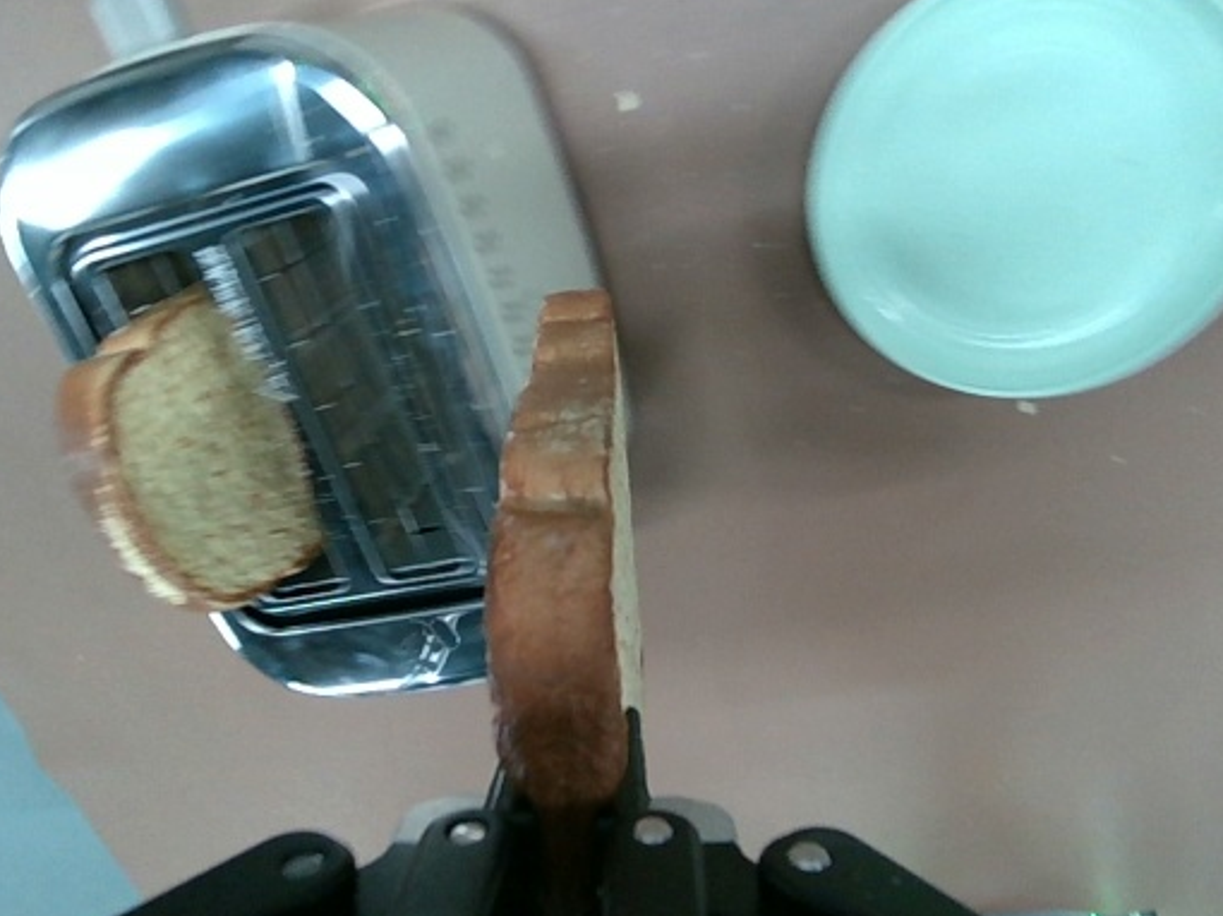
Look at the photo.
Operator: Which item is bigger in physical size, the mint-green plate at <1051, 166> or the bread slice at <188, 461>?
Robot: The mint-green plate
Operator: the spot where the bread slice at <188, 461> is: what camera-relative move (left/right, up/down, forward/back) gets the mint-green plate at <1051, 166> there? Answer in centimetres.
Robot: Left 33.9 centimetres / down 12.7 centimetres / back 10.8 centimetres
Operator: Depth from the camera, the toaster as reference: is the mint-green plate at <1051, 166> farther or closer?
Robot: Farther
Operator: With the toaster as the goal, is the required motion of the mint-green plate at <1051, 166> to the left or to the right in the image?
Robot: Left
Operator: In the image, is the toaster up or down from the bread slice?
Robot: Up
